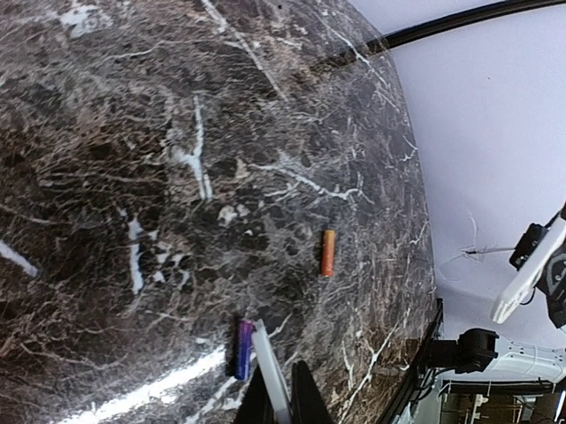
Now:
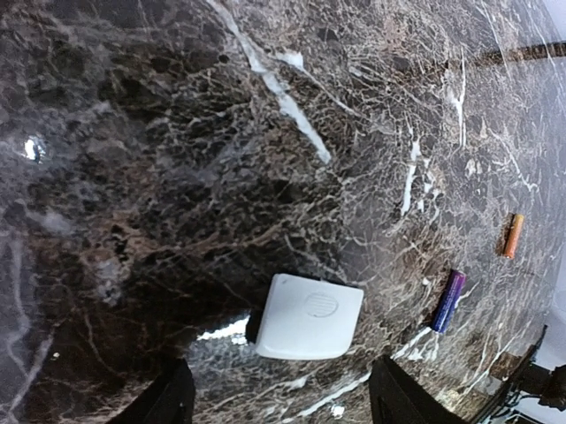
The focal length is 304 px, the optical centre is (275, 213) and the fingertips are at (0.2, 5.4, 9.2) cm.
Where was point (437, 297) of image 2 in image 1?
[228, 348]
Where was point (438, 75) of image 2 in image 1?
[155, 141]
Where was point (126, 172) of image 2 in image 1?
out of view
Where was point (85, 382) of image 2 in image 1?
out of view
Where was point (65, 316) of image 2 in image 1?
out of view
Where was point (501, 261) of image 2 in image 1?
[322, 280]
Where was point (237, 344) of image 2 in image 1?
out of view
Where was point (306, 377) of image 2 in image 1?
out of view
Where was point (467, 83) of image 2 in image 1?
[206, 131]
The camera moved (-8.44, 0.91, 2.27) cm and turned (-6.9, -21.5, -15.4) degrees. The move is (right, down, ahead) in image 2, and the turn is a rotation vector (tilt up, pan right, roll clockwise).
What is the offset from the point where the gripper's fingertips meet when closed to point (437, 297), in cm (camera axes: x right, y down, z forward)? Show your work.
Match in image 1: (228, 348)
Lens distortion: too large to triangulate
Depth ≈ 17.3 cm
Right of the camera ≈ 10.5 cm
Down from the camera ≈ 5.5 cm
Offset = (right, down, depth) - fingertips = (10.5, 5.5, 17.3) - (0.2, 5.4, 9.2) = (10.3, 0.1, 8.1) cm
Would the fingertips close on that exact spot? no
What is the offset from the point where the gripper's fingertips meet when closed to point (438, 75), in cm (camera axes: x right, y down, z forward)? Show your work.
Match in image 1: (155, 141)
Lens distortion: too large to triangulate
Depth ≈ 14.6 cm
Right of the camera ≈ 9.4 cm
Down from the camera ≈ -8.0 cm
Offset = (right, down, depth) - fingertips = (9.4, -8.0, 14.6) - (0.2, 5.4, 9.2) = (9.2, -13.4, 5.4) cm
Would the fingertips close on that exact spot? no
